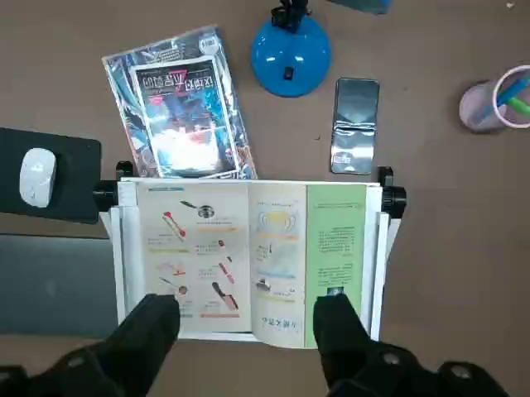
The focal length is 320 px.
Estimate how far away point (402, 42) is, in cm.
55.4
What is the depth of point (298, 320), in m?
0.462
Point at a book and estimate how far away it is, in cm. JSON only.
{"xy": [245, 252], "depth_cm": 48.3}
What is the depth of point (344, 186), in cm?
45.2
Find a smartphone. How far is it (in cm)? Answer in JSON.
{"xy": [356, 94], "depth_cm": 56.6}
